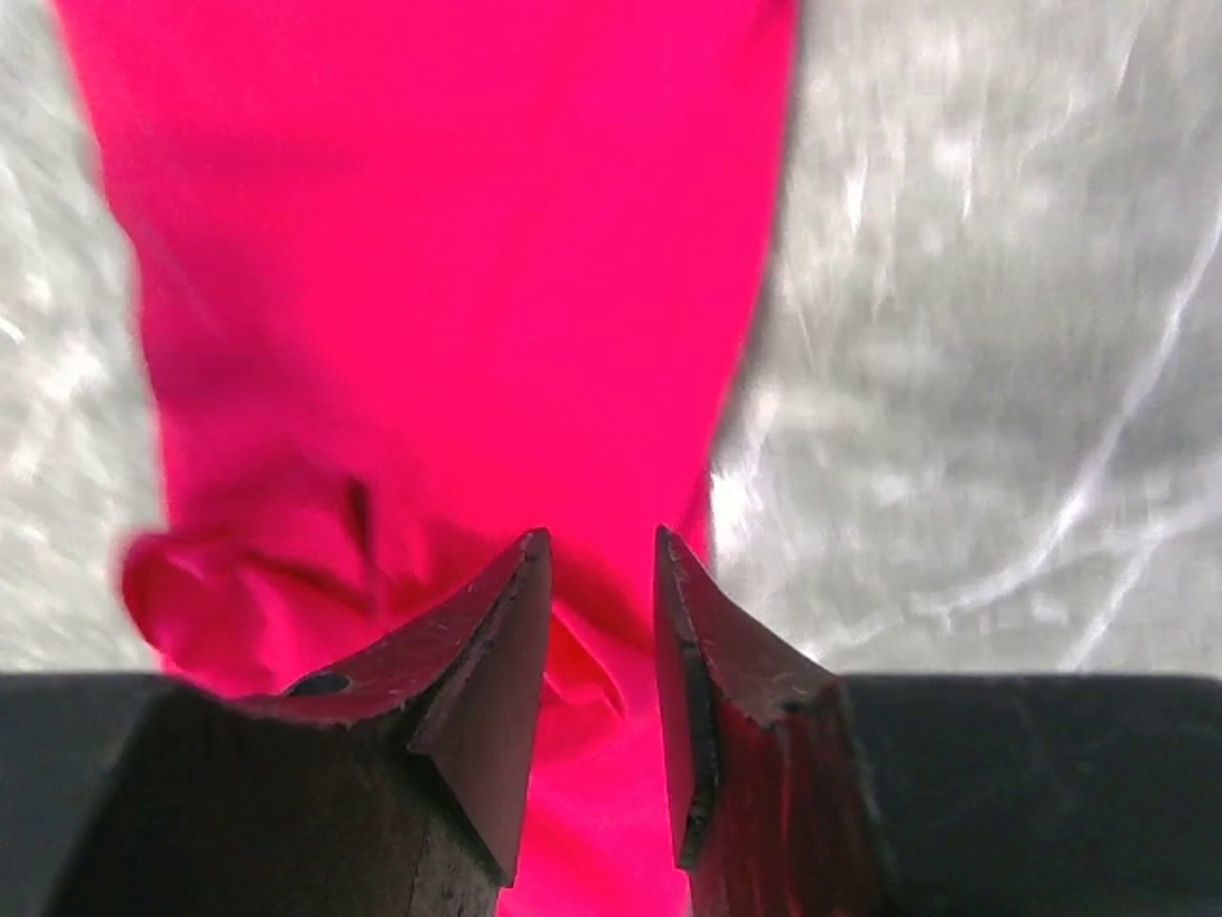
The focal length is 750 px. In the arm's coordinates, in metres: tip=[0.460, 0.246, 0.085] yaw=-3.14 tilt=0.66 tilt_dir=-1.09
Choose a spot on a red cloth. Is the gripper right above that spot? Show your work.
Red cloth: pixel (447, 239)
Spot straight below the gripper: (690, 455)
Offset right in the picture ≈ -0.072 m
Offset up in the picture ≈ 0.057 m
Picture right, in the arm's axes = (cos(yaw), sin(yaw)) = (cos(-3.14), sin(-3.14)) = (-1.000, -0.002)
Picture up, in the arm's axes = (-sin(yaw), cos(yaw)) = (0.002, -1.000)
Move = offset right * picture right + offset up * picture up = -0.072 * (-1.000, -0.002) + 0.057 * (0.002, -1.000) = (0.072, -0.057) m
New position = tip + move = (0.460, 0.246) + (0.072, -0.057) = (0.532, 0.189) m
Length of the move = sqrt(0.072^2 + (-0.057)^2) = 0.092 m
Lined up (within 0.02 m)? 0.092 >= 0.02, so no
